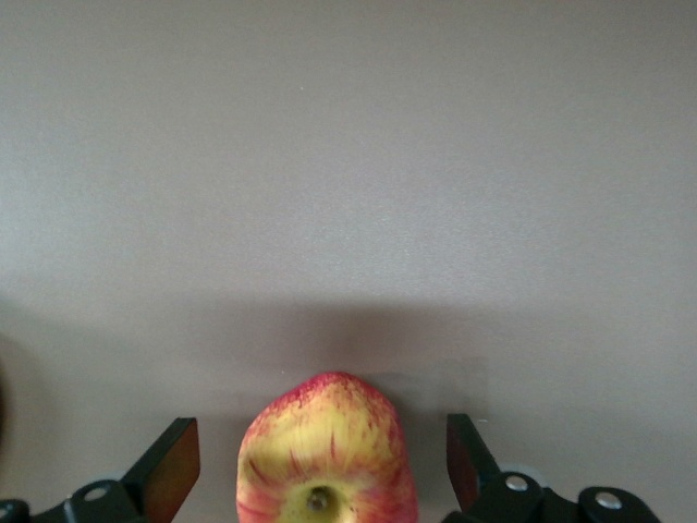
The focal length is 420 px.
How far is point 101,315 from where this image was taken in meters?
0.212

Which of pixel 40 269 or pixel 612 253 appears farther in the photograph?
pixel 40 269

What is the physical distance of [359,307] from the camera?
20.2 cm

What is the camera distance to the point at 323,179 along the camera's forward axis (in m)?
0.205

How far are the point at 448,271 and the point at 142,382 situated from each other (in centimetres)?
16.0

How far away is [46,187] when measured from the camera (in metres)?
0.216

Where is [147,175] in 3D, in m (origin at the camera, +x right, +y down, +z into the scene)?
(-0.103, -0.046, 0.212)

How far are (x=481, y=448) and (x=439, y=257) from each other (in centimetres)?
9.5

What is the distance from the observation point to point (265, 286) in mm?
206

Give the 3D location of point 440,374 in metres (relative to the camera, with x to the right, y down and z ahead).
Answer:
(0.042, 0.051, 0.198)

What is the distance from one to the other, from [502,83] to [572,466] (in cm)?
18.2

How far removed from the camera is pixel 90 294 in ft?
0.698

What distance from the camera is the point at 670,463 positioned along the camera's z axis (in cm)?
18.9

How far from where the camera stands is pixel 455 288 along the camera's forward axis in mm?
199

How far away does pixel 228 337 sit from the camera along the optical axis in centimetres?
20.7

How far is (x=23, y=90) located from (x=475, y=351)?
0.265m

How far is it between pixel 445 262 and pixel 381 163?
0.056 metres

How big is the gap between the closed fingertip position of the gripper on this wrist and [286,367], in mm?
47

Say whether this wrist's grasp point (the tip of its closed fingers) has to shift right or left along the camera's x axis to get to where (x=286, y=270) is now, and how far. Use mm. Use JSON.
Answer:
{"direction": "left", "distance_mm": 21}

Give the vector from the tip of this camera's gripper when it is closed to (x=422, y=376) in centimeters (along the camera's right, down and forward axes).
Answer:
(4.3, -1.0, 3.5)

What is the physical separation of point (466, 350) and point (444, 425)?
0.037 meters

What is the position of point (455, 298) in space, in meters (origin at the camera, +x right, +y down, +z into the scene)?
(0.049, 0.015, 0.199)

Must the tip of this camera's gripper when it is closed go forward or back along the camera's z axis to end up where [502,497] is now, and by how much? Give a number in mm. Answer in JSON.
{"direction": "back", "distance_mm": 65}
